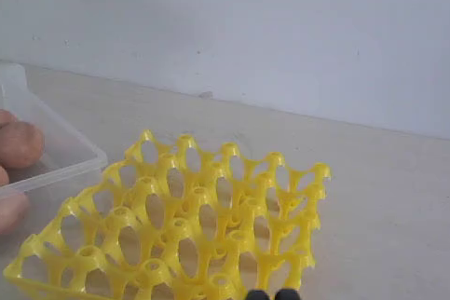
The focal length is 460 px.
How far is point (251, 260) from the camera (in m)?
0.391
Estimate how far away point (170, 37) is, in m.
0.658
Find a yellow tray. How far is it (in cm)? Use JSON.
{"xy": [154, 267], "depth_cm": 32.7}
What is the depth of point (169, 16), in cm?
64.2
